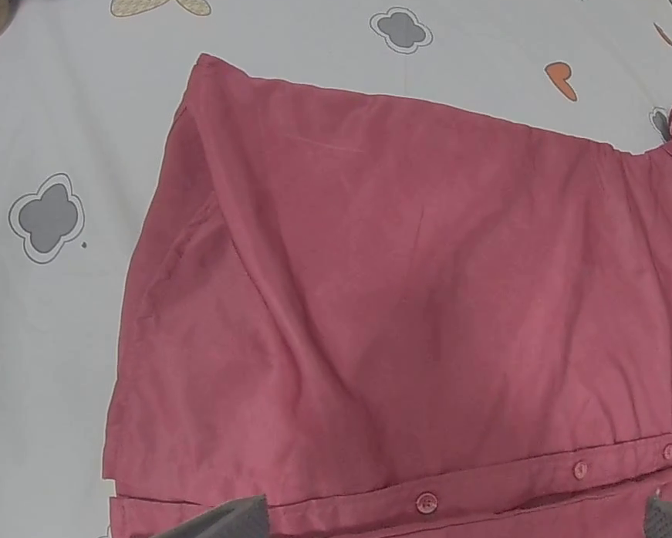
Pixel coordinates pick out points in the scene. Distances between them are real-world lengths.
Prompt: What's the straight distance from point (640, 400) over to point (234, 15)?
Response: roughly 400 millimetres

Prompt: What's the straight distance from point (293, 206) over to point (181, 438)?
Response: roughly 129 millimetres

Prompt: What's the straight distance from point (223, 370) over to point (200, 343)?
Response: roughly 17 millimetres

Prompt: What's the camera's distance to point (200, 343)?
Response: roughly 194 millimetres

Prompt: How far is point (293, 206) from where the picture was taken?
Response: roughly 219 millimetres

Prompt: I want to know how far point (424, 130) is from the camera.
Response: roughly 248 millimetres

